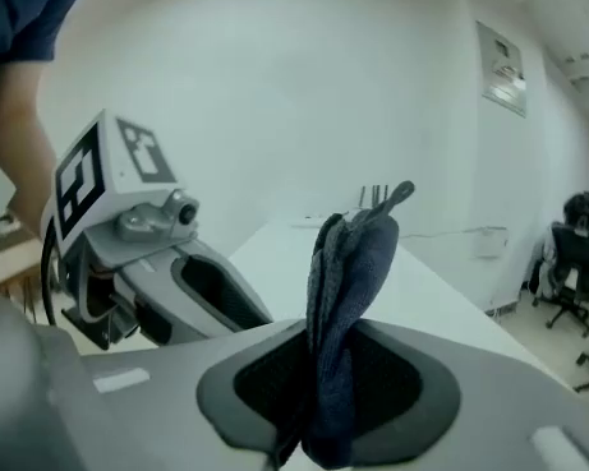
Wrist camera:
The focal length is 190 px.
Tell me the distance between the cloth near 349,276 and the point at 305,184. Use meters. Answer: Best guess: 0.98 metres.
closest to cam between the cloth near 349,276 and the point at 280,60? Answer: That would be the cloth near 349,276.
depth of the point at 362,72
Use meters. Answer: It's about 0.82 metres away.
Say the depth of the point at 470,304. Use meters. Answer: 0.30 metres or so.
Tell me which of the point at 305,184 and the point at 348,236 is more distant from the lens. Answer: It's the point at 305,184.
Let me know whether the point at 201,313 is farther from the camera than 0.26 metres. Answer: no
